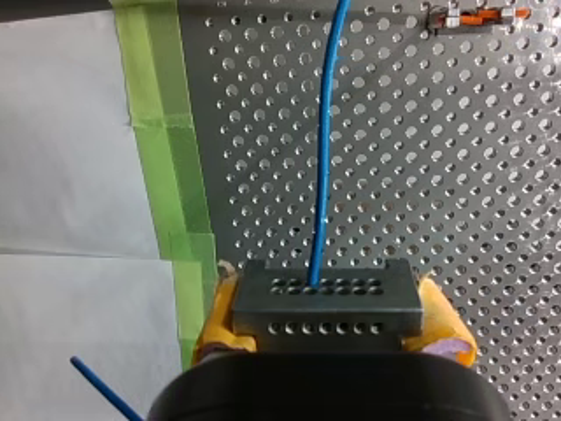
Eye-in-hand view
1. What's the depth to pixel (x=46, y=367)? Roughly is fine. Reply in plain English.
About 22 in from the camera.
2. What's the depth to pixel (x=279, y=142)? Roughly is fine. Reply in plain English.
About 17 in from the camera.
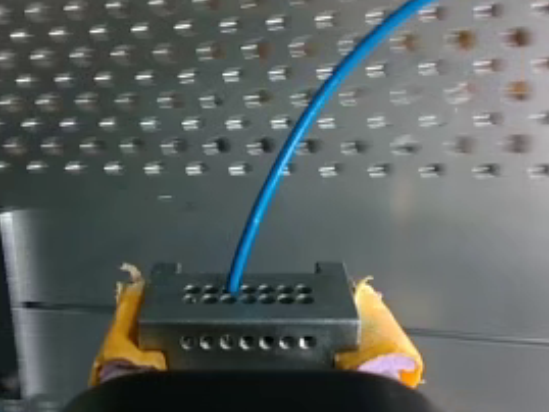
3. What's the depth to pixel (x=441, y=23)? Roughly is fine. Reply in plain English.
About 10 in from the camera.
4. What's the depth to pixel (x=39, y=282)? Roughly is fine. Reply in plain English.
About 12 in from the camera.
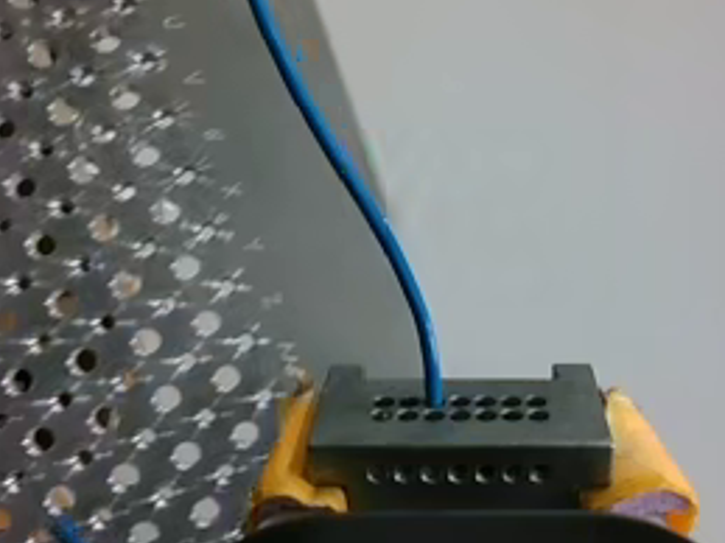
5. What's the depth to pixel (x=474, y=214)? Roughly is fine. Reply in plain English.
About 13 in from the camera.
6. What's the depth to pixel (x=524, y=219)? Roughly is fine. Reply in plain English.
About 13 in from the camera.
